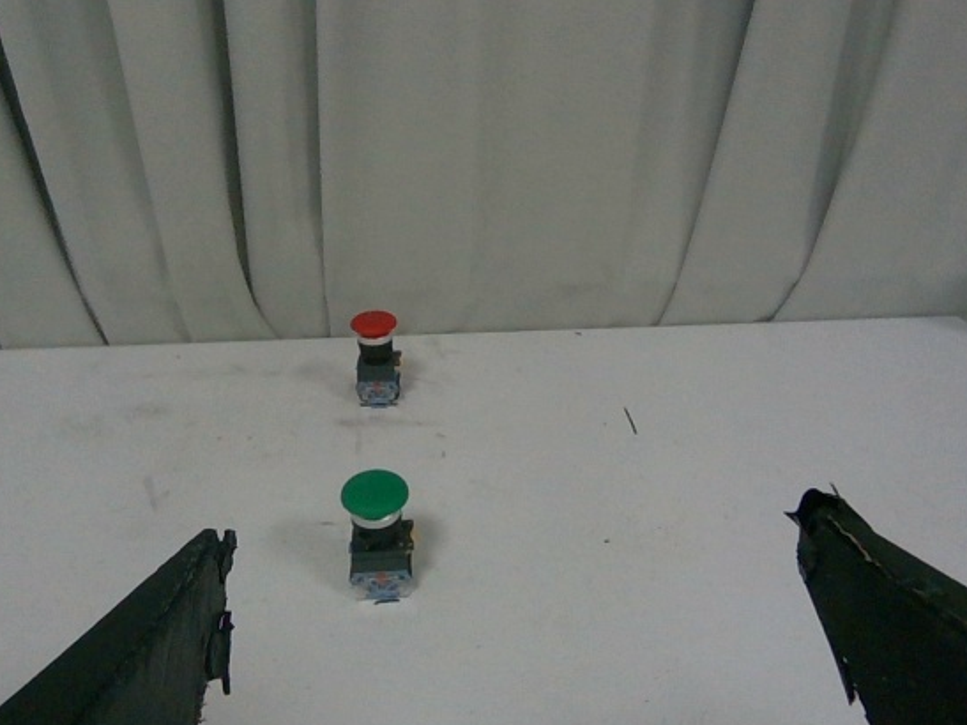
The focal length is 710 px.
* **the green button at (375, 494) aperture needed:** 36 millimetres
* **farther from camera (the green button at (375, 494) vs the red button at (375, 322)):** the red button
